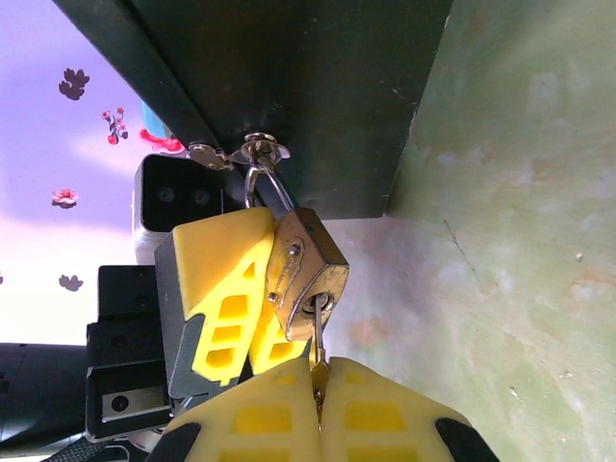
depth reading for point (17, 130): 67 cm
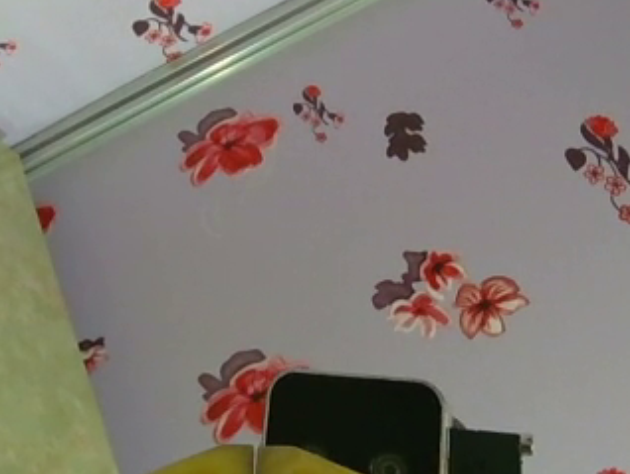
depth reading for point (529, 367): 75 cm
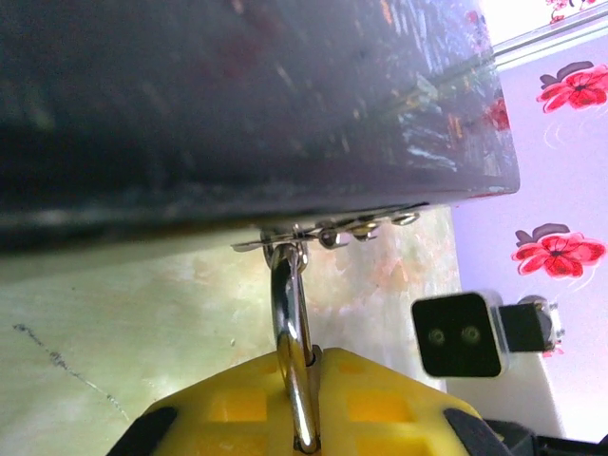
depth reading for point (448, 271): 51 cm
